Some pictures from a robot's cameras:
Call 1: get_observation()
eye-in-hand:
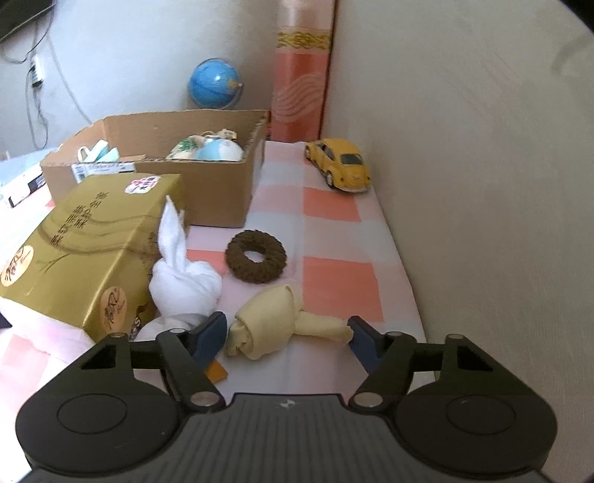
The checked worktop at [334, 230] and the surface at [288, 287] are 4.1 in apart.
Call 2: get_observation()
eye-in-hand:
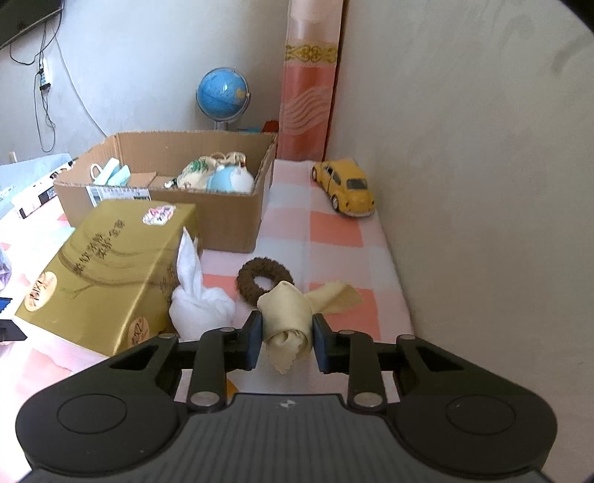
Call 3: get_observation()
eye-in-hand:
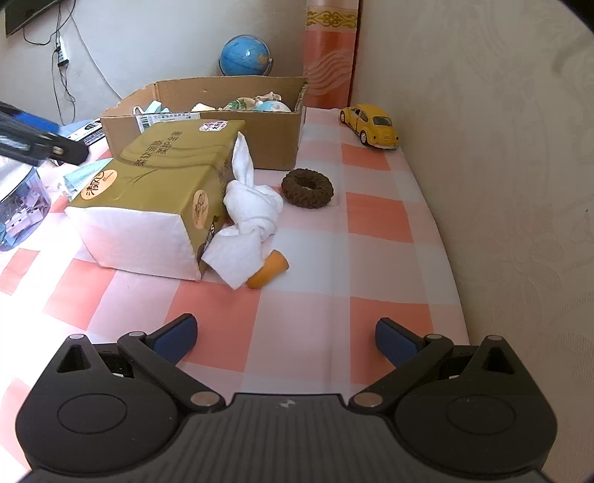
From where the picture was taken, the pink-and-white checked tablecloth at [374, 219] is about 8.7 in away.
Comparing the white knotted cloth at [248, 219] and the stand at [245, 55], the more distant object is the stand.
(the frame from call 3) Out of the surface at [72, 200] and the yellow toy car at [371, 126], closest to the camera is the surface at [72, 200].
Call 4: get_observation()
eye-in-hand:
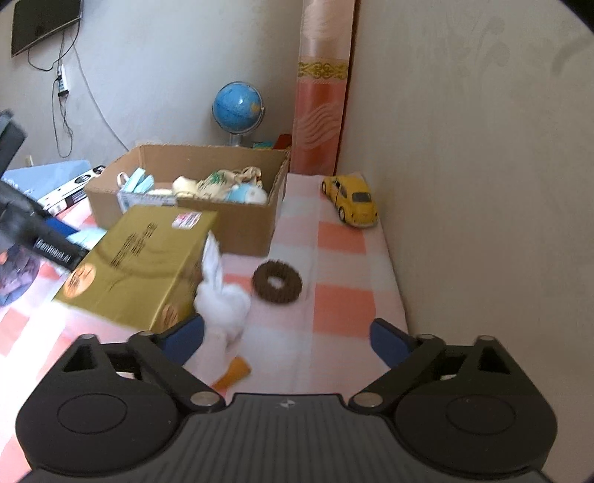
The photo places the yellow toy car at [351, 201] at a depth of 13.0 in.
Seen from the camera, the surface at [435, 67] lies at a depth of 7.4 in.
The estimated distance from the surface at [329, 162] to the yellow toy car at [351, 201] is 21.5 in.
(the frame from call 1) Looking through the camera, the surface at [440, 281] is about 6.5 in away.
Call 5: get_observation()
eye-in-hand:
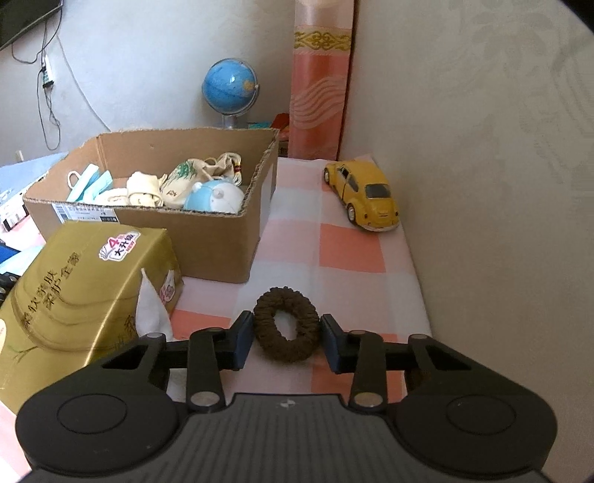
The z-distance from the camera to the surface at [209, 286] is 7.6 in.
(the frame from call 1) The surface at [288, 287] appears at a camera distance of 6.0 in.
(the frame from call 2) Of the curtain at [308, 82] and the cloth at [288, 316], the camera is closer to the cloth.
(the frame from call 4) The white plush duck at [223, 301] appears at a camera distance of 7.7 in.
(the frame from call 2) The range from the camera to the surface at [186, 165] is 12.8 in.
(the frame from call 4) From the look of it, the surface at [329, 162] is 32.6 in from the camera.
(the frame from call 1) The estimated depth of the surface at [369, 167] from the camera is 12.7 in.
